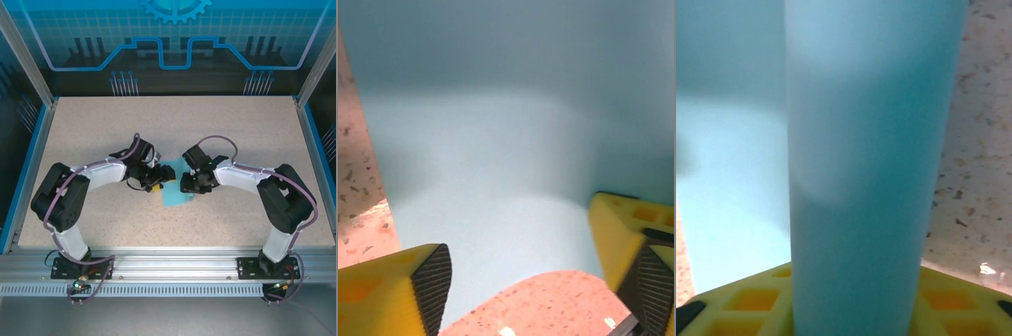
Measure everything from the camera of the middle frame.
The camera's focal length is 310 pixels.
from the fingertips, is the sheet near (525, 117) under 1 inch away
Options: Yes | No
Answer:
No
